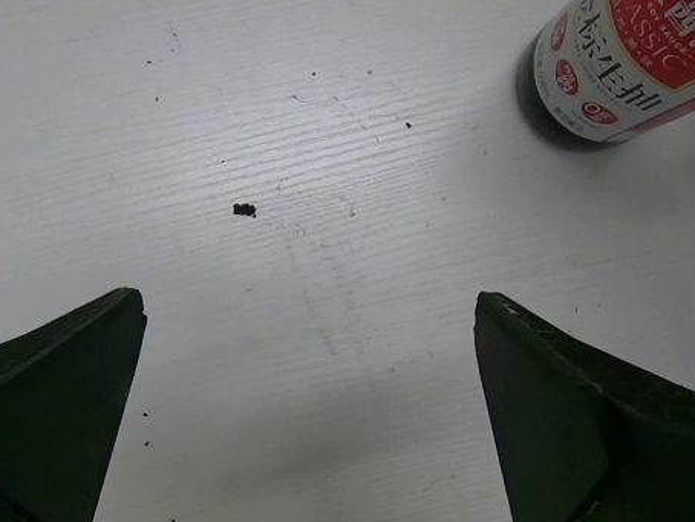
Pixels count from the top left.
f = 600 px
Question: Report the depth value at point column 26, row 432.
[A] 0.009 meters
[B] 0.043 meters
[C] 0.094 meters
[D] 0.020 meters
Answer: C

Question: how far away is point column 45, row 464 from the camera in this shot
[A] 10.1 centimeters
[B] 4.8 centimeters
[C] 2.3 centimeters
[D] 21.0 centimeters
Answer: A

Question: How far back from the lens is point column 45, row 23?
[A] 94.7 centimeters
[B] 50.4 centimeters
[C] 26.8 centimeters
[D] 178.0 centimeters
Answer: C

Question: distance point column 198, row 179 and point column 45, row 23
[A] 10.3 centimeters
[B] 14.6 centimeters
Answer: A

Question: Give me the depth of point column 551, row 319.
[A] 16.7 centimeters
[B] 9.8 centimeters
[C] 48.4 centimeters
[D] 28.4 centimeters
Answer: D

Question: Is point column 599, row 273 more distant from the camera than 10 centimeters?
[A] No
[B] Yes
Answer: B

